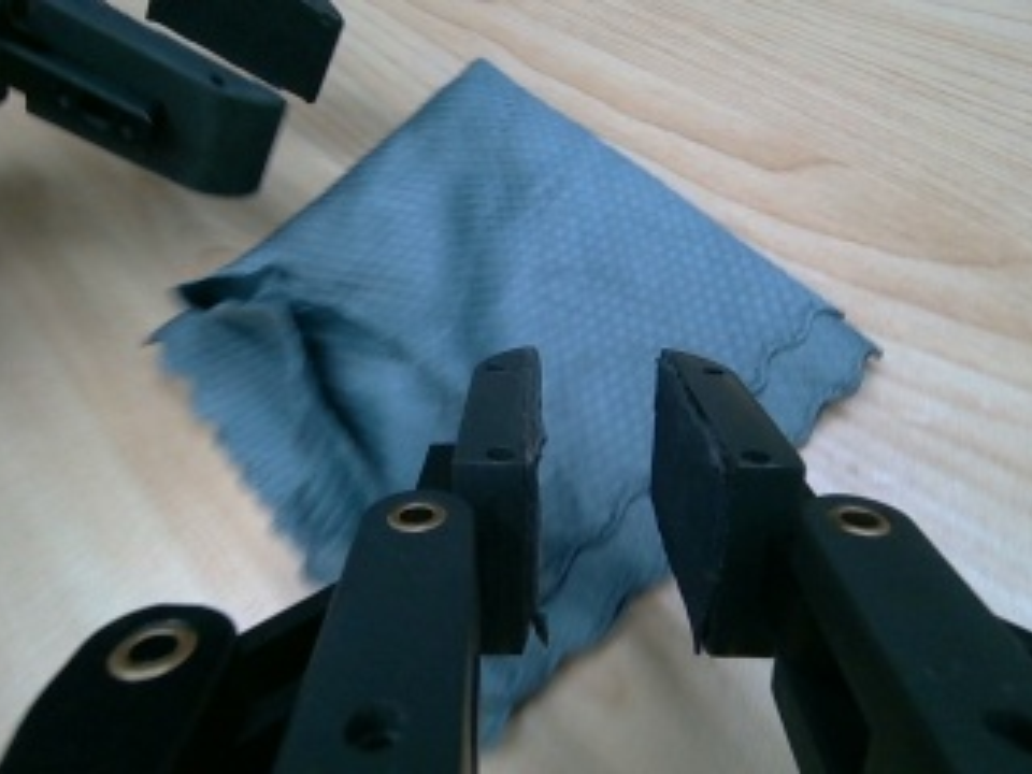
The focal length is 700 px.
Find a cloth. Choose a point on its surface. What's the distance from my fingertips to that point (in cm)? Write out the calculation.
Where the fingertips would meet: pixel (596, 427), depth ≈ 11.2 cm
Cloth: pixel (498, 240), depth ≈ 16.9 cm
Ahead = object depth - fingertip depth = 16.9 - 11.2 = 5.7 cm
Right of the fingertips ≈ -1.9 cm
Down from the fingertips ≈ -4.2 cm
Total distance = √(ahead² + right² + down²) = √(5.7² + (-1.9)² + (-4.2)²) = 7.3 cm
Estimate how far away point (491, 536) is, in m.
0.072
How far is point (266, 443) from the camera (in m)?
0.151
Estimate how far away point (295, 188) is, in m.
0.200
